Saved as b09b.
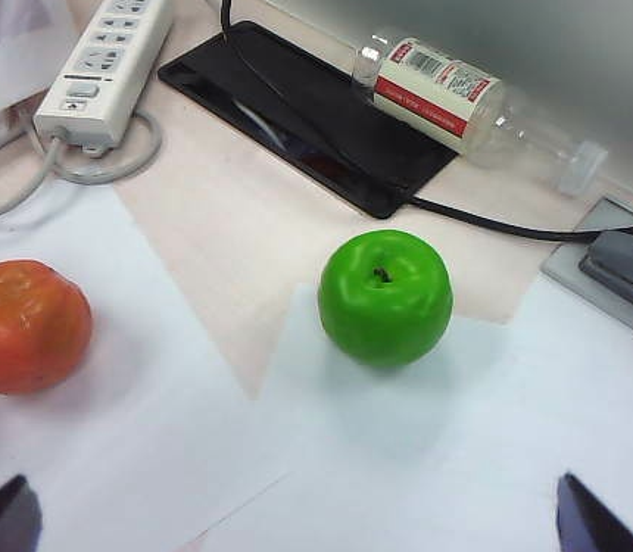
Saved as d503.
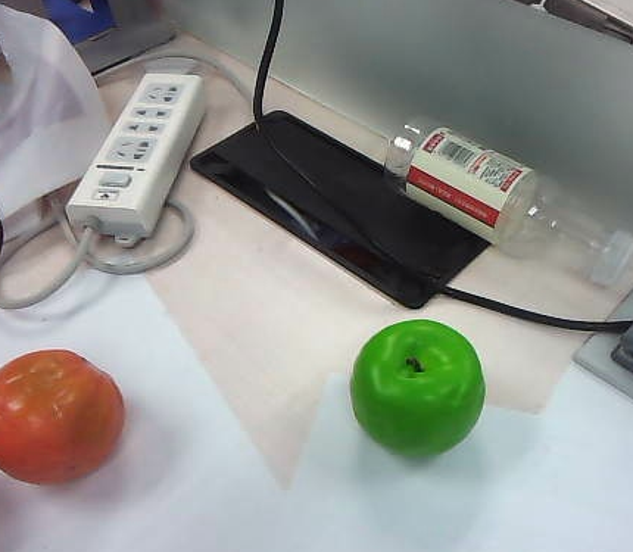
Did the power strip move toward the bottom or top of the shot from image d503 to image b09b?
top

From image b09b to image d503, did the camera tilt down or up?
up

